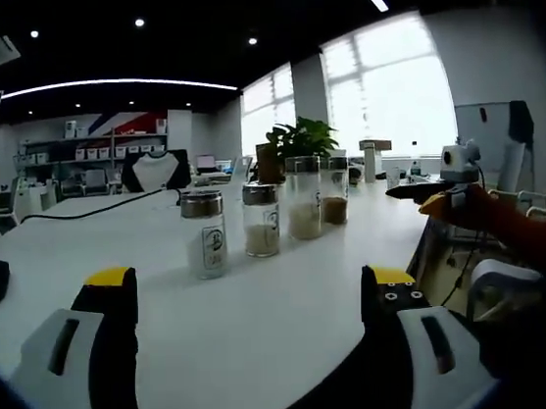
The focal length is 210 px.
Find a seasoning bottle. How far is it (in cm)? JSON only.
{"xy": [260, 197], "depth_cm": 24.0}
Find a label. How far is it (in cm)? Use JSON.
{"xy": [215, 248], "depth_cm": 19.2}
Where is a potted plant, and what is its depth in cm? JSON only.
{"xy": [308, 138], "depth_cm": 98.0}
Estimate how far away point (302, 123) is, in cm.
103.7
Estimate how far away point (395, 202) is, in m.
0.47
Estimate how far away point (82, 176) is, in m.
3.59
